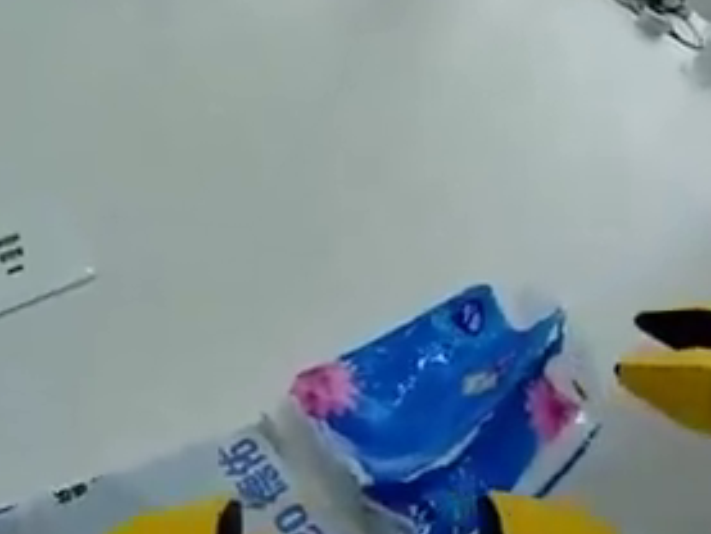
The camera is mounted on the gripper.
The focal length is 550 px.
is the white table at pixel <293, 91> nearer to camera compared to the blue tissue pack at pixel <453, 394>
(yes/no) No
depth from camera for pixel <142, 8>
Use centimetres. 39.6 cm
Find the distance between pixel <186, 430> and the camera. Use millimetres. 209 mm
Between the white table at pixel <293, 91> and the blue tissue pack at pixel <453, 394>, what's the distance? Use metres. 0.244 m
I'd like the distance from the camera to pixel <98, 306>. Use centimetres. 23.1 cm
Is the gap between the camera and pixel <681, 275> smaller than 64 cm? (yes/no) Yes
